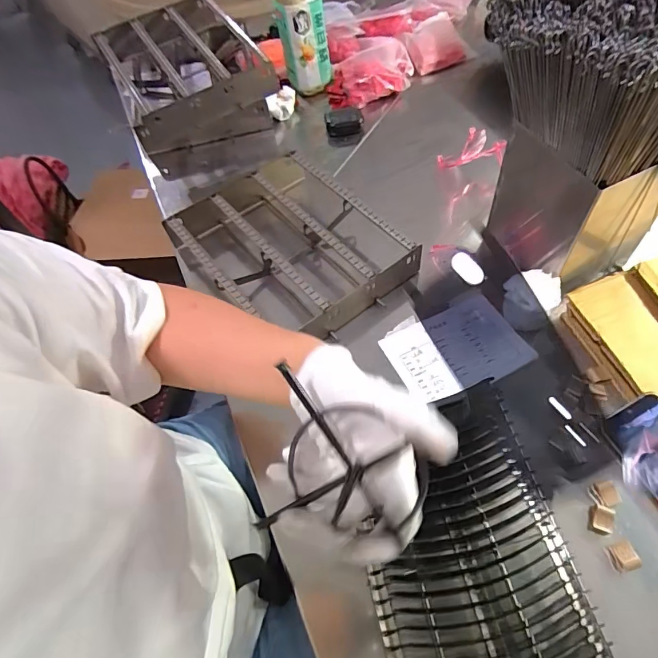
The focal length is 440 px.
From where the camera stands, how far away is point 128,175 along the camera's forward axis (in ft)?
3.925

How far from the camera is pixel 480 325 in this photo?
0.598 meters

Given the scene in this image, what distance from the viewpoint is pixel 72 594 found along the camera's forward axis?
8.42 inches

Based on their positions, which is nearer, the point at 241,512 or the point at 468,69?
the point at 241,512

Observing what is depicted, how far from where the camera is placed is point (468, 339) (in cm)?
59.2

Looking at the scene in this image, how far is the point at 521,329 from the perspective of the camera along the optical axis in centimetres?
59.1

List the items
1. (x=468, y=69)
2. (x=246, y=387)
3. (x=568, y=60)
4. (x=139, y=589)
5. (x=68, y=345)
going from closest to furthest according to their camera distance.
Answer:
(x=139, y=589), (x=68, y=345), (x=246, y=387), (x=568, y=60), (x=468, y=69)

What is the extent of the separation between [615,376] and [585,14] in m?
0.395

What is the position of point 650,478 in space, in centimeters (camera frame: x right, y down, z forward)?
(36.4, 16.9, 45.7)

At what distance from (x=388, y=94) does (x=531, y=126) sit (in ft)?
1.623

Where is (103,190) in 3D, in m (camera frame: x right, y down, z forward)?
(-0.565, -0.347, 1.174)

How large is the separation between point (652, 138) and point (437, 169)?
1.365ft

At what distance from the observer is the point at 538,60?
43.8 centimetres

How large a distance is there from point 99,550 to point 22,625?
0.046 meters

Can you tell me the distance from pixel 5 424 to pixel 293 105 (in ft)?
2.879

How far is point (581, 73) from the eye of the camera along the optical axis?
1.309ft

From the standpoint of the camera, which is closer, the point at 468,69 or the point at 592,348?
the point at 592,348

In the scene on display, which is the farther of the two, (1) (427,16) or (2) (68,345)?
(1) (427,16)

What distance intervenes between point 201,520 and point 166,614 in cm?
11.8

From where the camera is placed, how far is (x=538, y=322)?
569mm

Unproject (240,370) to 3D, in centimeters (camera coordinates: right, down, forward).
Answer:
(-6.9, 3.4, 34.9)

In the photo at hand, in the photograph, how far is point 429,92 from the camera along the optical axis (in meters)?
0.923

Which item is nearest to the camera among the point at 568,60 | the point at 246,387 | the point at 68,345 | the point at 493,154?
the point at 68,345
